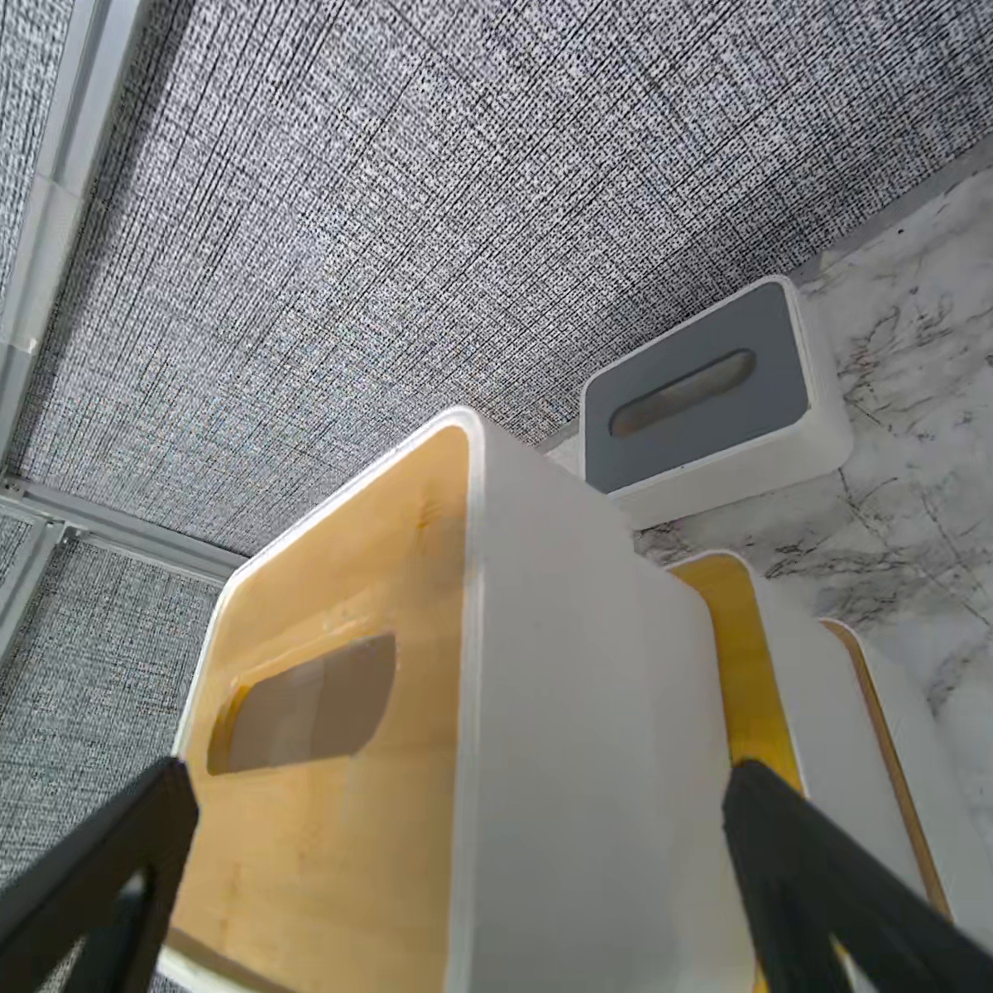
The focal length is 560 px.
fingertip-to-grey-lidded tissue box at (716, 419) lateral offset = right by 17.4 centimeters
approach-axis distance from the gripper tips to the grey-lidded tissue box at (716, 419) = 30.2 centimeters
